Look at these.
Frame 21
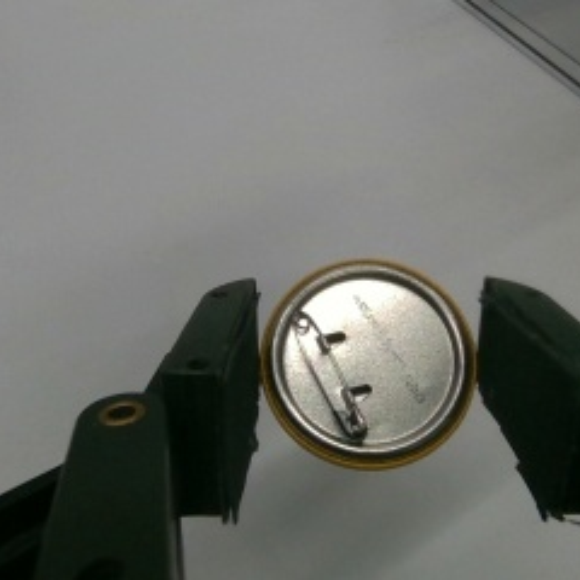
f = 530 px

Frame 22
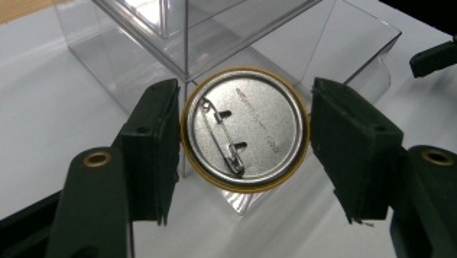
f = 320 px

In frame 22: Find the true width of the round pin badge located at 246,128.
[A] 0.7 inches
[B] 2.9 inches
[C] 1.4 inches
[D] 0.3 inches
[C] 1.4 inches
